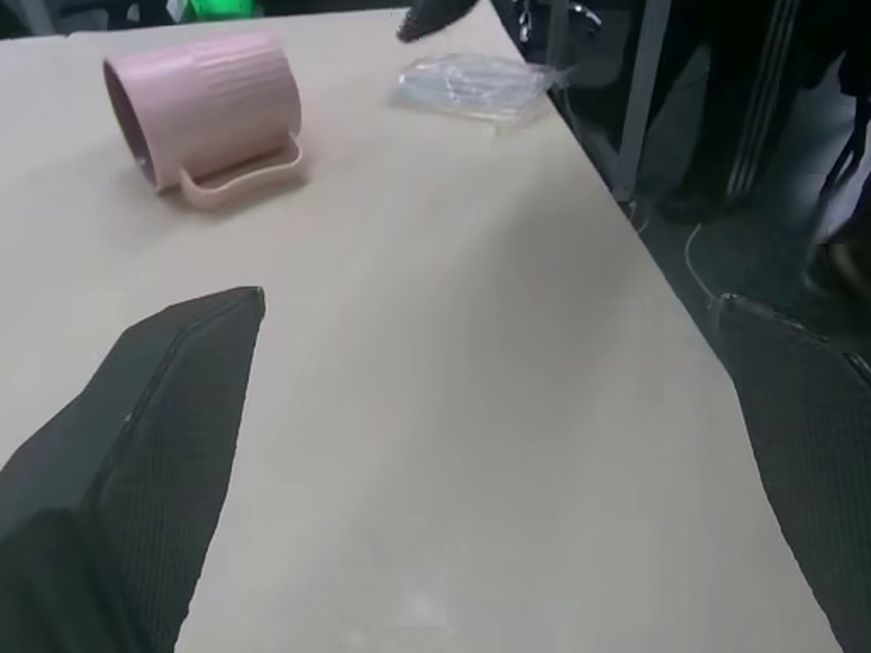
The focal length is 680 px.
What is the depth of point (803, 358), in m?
0.081
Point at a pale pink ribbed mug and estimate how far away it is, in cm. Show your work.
Pixel: (205, 108)
Endpoints: (191, 43), (228, 202)
Apparent size = √((228 - 191)² + (202 - 43)²) = 163 px
Physical size ≈ 9.9 cm
Distance from the camera = focal length × physical size / apparent size = 680 × 9.9 / 163 = 41.3 cm
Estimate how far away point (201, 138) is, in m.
0.401
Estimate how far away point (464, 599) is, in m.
0.227
